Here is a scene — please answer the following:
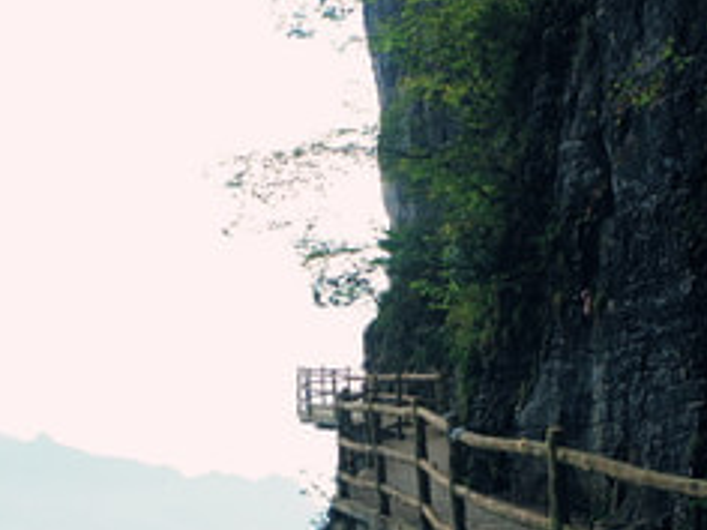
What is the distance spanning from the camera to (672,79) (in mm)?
8640

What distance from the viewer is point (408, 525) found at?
9638mm

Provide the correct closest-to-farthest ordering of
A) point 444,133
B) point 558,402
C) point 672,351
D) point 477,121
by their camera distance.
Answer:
point 672,351, point 558,402, point 477,121, point 444,133

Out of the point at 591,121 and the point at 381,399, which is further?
the point at 381,399

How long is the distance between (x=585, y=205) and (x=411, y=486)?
4.60 m

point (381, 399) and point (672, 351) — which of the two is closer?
point (672, 351)

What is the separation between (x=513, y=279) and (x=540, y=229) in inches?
25.3

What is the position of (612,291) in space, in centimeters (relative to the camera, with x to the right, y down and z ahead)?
(239, 26, 934)

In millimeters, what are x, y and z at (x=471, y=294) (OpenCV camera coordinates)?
(1412, 370, 12052)

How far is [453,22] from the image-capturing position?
38.3ft

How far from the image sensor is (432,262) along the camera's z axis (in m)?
14.6

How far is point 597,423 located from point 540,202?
2.70 meters

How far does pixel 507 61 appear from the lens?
454 inches

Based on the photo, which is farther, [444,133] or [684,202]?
[444,133]

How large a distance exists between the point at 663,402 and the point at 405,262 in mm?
6438

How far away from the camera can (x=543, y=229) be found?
10.8 meters

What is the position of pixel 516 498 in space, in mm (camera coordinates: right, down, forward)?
(1859, 2648, 11282)

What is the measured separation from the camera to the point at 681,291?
8.37 meters

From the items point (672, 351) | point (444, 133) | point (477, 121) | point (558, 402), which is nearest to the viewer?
point (672, 351)

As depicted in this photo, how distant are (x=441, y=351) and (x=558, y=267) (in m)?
8.68

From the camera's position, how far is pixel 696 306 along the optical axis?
26.9 feet

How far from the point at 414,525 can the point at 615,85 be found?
177 inches

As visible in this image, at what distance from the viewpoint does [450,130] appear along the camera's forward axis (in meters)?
18.3
